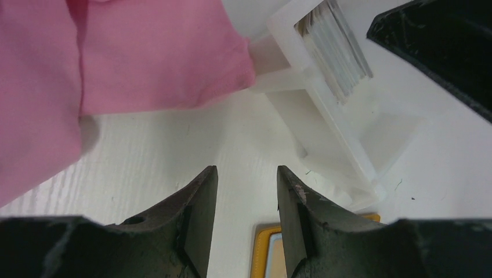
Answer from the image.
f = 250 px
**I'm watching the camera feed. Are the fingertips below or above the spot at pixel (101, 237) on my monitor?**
Above

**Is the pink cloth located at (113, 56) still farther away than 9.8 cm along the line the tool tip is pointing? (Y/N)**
N

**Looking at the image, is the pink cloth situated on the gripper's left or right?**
Left

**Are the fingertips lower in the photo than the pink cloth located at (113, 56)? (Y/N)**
Y

